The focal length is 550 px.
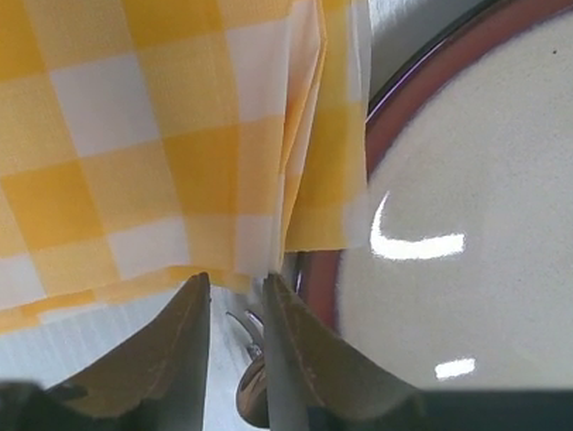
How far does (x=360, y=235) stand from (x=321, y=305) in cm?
2.9

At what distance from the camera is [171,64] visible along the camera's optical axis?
15.9 centimetres

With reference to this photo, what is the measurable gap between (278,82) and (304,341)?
8.6cm

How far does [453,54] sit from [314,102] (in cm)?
4.1

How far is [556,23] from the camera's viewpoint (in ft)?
0.517

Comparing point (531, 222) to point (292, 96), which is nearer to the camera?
point (292, 96)

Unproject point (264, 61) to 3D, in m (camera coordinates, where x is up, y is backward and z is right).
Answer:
(0.044, -0.157, -0.007)

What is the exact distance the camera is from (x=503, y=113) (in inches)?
6.68

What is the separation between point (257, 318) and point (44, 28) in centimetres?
11.7

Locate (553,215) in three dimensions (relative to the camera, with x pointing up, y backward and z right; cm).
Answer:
(0.0, -19.0, 8.8)

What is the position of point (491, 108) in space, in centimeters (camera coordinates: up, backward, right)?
(3.2, -16.8, 6.0)

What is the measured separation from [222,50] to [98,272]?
86mm

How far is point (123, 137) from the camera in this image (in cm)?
16.7

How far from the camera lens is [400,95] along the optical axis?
0.532 ft

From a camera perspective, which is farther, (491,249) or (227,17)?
(491,249)

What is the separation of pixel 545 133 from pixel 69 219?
0.152 metres

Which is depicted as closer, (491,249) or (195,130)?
(195,130)

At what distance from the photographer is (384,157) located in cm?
17.0

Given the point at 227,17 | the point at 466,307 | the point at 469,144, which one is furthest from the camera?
the point at 466,307

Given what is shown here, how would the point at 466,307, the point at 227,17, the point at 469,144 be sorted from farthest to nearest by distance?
the point at 466,307, the point at 469,144, the point at 227,17

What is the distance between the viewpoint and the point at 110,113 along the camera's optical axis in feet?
0.536

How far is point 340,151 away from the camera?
0.168 m

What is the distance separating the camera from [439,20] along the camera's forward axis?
16.1 cm
